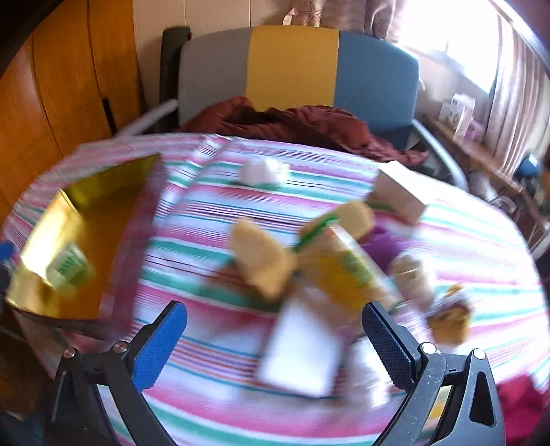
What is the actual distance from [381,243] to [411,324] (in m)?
0.089

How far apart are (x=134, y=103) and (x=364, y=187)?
1.507 m

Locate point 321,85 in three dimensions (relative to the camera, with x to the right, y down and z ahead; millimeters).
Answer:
(197, -637, 681)

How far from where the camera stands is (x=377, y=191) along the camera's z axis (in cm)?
31.1

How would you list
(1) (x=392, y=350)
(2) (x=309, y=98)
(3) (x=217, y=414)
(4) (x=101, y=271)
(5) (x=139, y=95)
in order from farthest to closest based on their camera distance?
(5) (x=139, y=95)
(2) (x=309, y=98)
(4) (x=101, y=271)
(3) (x=217, y=414)
(1) (x=392, y=350)

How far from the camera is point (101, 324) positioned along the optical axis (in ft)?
0.412

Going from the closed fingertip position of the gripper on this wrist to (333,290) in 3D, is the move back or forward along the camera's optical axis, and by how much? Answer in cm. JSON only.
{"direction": "forward", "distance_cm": 4.3}

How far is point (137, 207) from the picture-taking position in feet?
0.661

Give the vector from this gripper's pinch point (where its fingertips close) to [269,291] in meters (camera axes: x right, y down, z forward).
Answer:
(-0.005, 0.007, 0.046)

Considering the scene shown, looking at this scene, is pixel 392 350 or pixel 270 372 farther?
pixel 270 372

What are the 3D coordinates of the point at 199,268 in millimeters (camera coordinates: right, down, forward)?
(-82, 31, 221)

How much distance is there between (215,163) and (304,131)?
0.800 feet

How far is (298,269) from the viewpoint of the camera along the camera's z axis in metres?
0.191

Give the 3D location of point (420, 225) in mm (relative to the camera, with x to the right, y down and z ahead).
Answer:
(236, -24, 280)

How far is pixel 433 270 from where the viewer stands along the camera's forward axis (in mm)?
230

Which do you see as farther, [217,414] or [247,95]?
[247,95]

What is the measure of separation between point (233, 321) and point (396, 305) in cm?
14.9

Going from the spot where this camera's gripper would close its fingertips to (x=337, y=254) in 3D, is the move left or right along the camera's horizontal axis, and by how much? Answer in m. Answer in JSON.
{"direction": "right", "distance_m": 0.053}

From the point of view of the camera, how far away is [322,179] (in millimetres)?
333

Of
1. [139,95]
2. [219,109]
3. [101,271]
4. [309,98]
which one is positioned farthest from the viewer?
[139,95]

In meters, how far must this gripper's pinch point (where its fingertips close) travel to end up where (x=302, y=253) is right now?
0.068

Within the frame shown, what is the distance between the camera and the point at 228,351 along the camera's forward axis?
0.167m

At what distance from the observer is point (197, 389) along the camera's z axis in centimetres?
14.1

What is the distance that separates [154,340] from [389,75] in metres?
1.041

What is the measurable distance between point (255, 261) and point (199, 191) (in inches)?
7.42

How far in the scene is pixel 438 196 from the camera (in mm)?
336

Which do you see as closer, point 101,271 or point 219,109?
point 101,271
